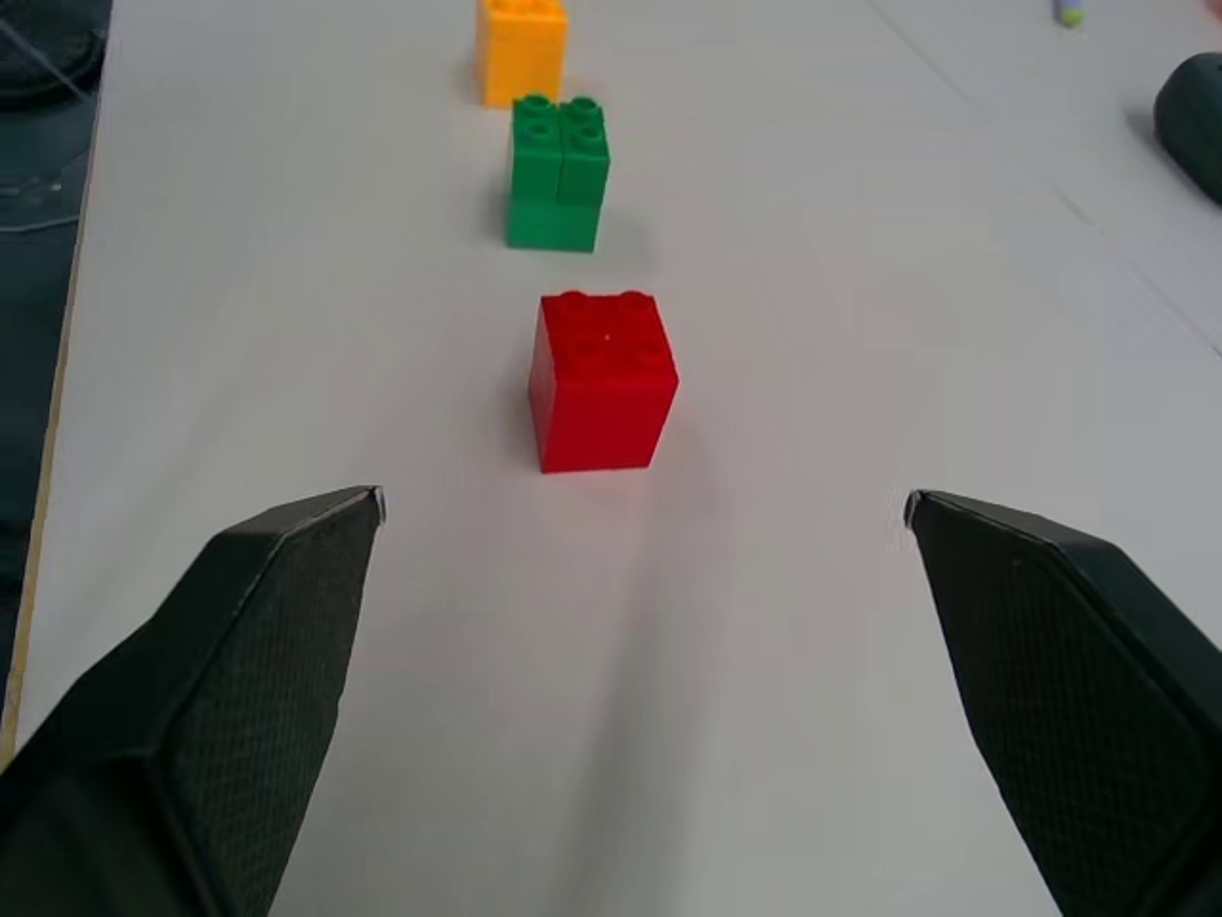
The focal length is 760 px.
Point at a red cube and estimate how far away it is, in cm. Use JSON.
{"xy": [604, 377], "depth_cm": 18.5}
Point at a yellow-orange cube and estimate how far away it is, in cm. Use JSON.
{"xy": [520, 33], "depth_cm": 29.0}
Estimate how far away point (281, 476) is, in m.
0.20
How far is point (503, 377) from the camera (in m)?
0.23
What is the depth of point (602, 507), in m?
0.21
